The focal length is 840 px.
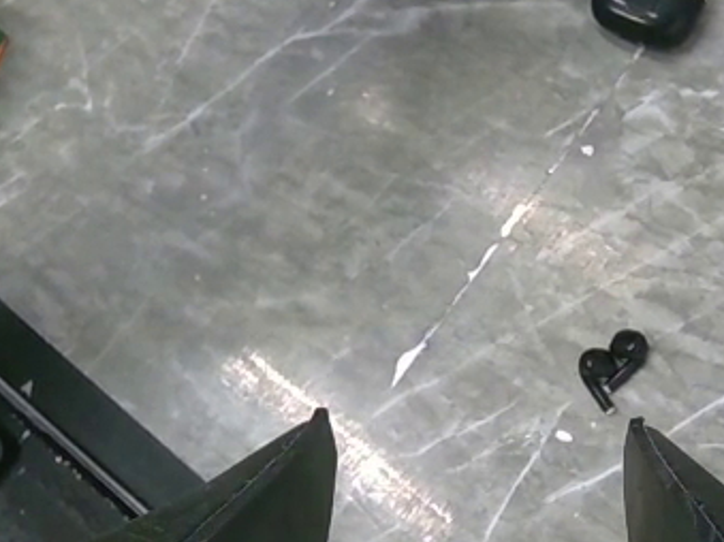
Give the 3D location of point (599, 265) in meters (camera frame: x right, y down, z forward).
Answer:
(0.116, -0.003, 0.401)

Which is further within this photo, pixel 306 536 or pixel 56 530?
pixel 56 530

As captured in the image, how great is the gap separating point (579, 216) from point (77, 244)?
0.280 m

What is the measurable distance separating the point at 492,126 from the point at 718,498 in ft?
1.150

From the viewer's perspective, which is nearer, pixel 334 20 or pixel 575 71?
pixel 575 71

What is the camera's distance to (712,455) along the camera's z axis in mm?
366

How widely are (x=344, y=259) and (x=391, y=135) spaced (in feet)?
0.228

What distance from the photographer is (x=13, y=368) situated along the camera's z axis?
50.5 centimetres

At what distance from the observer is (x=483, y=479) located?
401mm

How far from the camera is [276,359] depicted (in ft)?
1.475

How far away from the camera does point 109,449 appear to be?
47.5 cm

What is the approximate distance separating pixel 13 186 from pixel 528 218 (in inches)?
11.83

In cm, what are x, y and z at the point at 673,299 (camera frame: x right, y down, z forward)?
(14.9, 1.3, 38.6)

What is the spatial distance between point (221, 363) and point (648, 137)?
250 mm

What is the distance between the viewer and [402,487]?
0.414 metres

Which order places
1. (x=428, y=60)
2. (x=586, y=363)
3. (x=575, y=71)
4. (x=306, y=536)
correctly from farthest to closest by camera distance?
(x=428, y=60) → (x=575, y=71) → (x=586, y=363) → (x=306, y=536)

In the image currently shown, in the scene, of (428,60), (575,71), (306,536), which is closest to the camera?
(306,536)

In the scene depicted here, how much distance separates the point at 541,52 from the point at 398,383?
0.605ft

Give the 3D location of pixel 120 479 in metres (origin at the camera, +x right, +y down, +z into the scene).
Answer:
(-0.128, 0.112, 0.469)

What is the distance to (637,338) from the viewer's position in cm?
38.0

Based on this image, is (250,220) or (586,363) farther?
(250,220)

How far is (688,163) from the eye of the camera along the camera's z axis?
1.297 ft

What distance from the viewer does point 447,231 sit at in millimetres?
431
